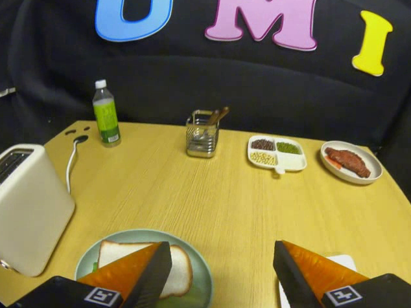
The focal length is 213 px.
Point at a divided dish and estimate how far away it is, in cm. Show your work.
Pixel: (278, 153)
Edges: (246, 151), (306, 159)
Size in pixels = sqrt((306 - 246)^2 + (159 - 151)^2) = 61 px
True size ≈ 16.4 cm
Depth = focal length * true size / size in pixels = 213 * 16.4 / 61 = 57.3 cm
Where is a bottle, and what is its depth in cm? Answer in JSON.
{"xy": [106, 114], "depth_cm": 51.7}
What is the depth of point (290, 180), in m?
0.495
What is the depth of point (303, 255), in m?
0.118
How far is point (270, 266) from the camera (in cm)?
29.7
